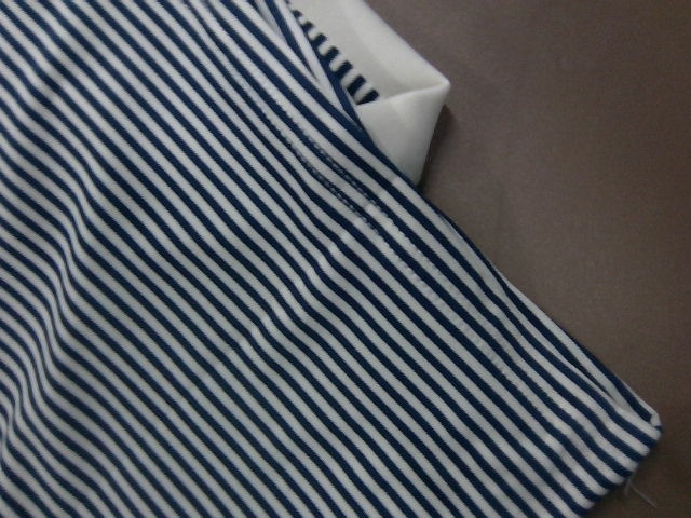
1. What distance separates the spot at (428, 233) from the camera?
Close to 0.176 m.
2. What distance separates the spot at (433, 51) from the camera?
Close to 0.178 m.
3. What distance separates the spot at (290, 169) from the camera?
Close to 0.183 m.
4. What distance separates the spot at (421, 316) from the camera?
Close to 0.179 m.
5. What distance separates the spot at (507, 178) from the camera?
Close to 0.176 m.
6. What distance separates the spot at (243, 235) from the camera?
Close to 0.185 m.
